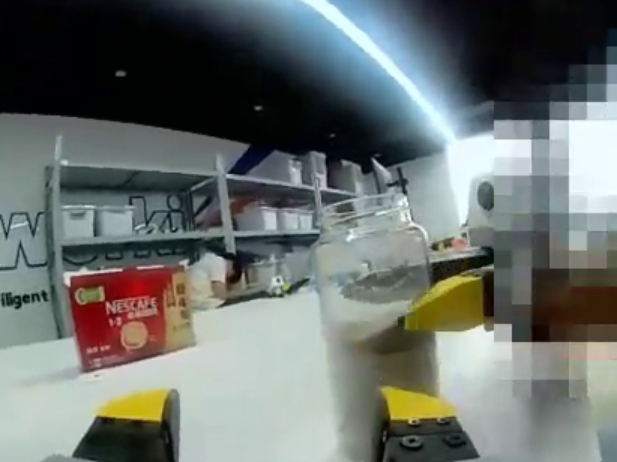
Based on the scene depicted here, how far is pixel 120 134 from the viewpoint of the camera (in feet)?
8.67

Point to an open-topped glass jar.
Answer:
(379, 327)

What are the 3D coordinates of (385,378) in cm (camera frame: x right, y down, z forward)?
(4.5, 8.3, 16.2)

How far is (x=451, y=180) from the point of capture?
488.1cm

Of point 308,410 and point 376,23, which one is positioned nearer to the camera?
point 308,410

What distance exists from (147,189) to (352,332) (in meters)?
3.02

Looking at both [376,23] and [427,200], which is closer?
[376,23]

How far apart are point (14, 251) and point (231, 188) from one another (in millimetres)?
2278

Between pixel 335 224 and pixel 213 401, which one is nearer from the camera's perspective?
pixel 335 224

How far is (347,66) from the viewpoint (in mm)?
2852

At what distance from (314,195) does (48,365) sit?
370.3cm

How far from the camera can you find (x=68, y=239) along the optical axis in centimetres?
163.4

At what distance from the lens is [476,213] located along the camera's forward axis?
23.4 cm

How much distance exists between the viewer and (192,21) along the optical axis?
1829 millimetres

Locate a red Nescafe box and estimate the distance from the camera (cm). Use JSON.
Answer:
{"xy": [128, 315], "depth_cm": 48.5}

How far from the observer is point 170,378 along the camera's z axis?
383 millimetres

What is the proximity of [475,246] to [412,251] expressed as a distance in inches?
4.09

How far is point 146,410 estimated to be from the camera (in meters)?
0.08

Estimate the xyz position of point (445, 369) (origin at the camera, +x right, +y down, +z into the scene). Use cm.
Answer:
(14.7, 14.3, 28.8)
